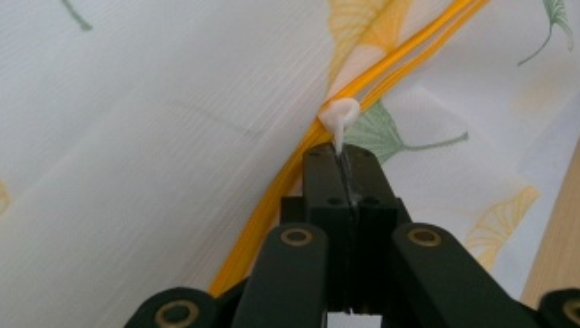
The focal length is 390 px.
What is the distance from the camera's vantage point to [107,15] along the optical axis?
11.6 cm

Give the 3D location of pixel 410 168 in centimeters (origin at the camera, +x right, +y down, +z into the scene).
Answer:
(4.8, 0.2, 15.4)

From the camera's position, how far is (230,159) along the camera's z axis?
12.2 cm

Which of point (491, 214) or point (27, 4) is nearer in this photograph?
point (27, 4)

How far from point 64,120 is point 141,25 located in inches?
1.45

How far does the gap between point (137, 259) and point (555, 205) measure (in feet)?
0.75

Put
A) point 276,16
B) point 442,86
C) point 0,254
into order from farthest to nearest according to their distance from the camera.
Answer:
point 442,86 > point 276,16 > point 0,254

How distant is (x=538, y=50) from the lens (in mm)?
191

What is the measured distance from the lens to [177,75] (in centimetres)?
12.1

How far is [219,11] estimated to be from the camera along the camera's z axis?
13.1 centimetres

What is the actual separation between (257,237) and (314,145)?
0.115ft

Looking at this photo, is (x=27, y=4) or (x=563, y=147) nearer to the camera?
(x=27, y=4)

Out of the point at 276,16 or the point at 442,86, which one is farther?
the point at 442,86

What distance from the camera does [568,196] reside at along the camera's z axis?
22.9cm

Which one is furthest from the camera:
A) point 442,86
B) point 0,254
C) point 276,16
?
point 442,86

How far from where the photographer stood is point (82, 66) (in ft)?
0.36

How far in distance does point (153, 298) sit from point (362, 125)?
101 mm

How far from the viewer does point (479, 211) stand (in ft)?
0.55

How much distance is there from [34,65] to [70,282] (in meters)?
0.06

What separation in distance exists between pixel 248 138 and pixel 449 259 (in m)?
0.07

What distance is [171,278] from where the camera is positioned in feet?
0.37

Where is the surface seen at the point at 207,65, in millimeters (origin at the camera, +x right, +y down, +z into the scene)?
(-27, -32, 126)

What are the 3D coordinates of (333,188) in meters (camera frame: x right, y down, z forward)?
(0.010, 0.006, 0.089)
